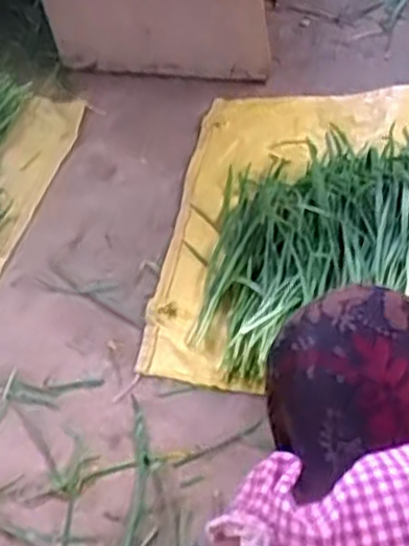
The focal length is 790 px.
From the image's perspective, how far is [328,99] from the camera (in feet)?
4.053

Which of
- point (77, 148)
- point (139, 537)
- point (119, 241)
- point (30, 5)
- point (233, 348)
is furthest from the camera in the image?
point (30, 5)

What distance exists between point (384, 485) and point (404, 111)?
0.962 meters

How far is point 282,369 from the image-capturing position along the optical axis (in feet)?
1.488

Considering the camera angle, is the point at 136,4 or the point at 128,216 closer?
the point at 128,216

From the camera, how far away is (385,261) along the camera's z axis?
0.873 meters

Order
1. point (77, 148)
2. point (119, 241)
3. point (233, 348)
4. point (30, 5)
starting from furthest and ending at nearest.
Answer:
point (30, 5), point (77, 148), point (119, 241), point (233, 348)

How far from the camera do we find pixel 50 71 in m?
1.367

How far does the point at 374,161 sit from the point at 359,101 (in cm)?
20.8

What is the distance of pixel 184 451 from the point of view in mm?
847

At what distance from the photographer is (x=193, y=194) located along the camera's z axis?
43.63 inches

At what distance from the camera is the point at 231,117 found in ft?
3.984

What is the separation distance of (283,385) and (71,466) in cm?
45.8

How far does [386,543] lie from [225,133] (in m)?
0.927

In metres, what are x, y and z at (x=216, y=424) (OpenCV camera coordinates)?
(0.013, 0.164, 0.870)

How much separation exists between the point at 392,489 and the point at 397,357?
0.109m

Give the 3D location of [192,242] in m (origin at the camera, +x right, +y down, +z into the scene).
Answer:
(-0.016, -0.040, 1.043)

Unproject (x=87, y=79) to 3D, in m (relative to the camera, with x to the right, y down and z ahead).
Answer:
(-0.208, -0.341, 1.368)

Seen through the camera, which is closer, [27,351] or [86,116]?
[27,351]

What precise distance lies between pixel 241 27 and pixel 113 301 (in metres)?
0.499

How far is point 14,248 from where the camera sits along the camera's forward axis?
1078 millimetres

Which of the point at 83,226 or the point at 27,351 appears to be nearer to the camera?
the point at 27,351

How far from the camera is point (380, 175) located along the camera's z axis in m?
1.004
